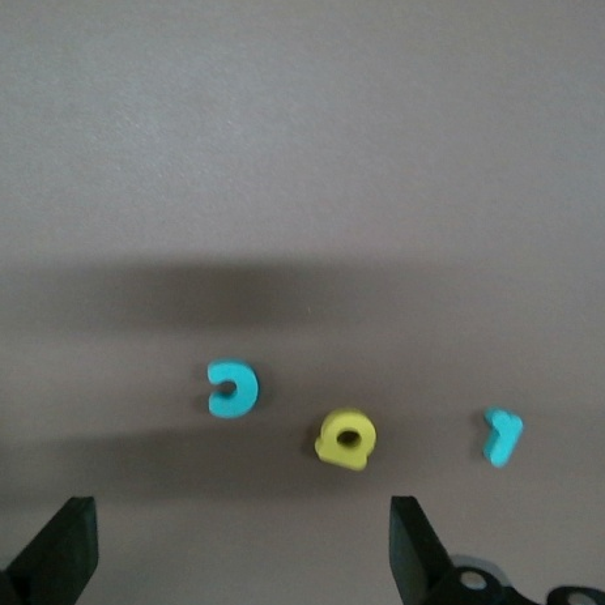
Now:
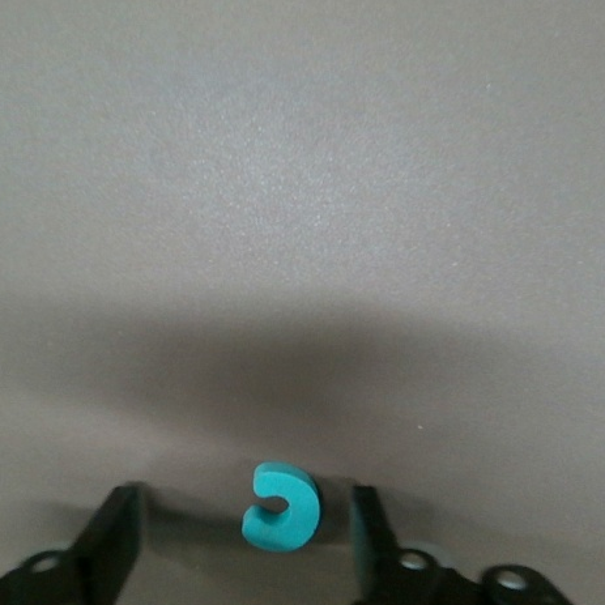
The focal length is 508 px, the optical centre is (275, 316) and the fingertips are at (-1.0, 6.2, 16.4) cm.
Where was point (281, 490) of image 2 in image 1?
[229, 377]
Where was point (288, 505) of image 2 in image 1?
[235, 385]
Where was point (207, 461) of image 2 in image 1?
[173, 365]
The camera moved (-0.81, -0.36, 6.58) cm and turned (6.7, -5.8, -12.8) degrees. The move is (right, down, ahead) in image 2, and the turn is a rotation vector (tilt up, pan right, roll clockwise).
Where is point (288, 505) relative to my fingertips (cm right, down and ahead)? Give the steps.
In image 1: (235, 385)
Lens distortion: small
With the camera's turn undone = (235, 385) rotated by (-6.7, 5.8, 12.8) degrees = (265, 441)
Shift in y = 441 - 505 = -64 px
Pixels from centre = 441 - 316 = 125 px
Depth = (focal length · move down - pixels from centre · move ahead) / shift = (508 · (-0.36) - 125 · 6.58) / (-64) = (-182.88 - 822.5) / (-64) = -1005.38 / (-64) = 15.7 cm
Right of the camera = (x - centre x) · depth / focal length = (288 - 275) · 15.7 / 508 = 0.4 cm
Down from the camera = (y - centre y) · depth / focal length = (505 - 316) · 15.7 / 508 = 5.8 cm
From the fingertips = (right, down, depth) - fingertips = (0.4, 5.8, 15.7) - (-1.0, 6.2, 16.4) = (1.4, -0.4, -0.7) cm
Would closing now pinch that exact spot? yes
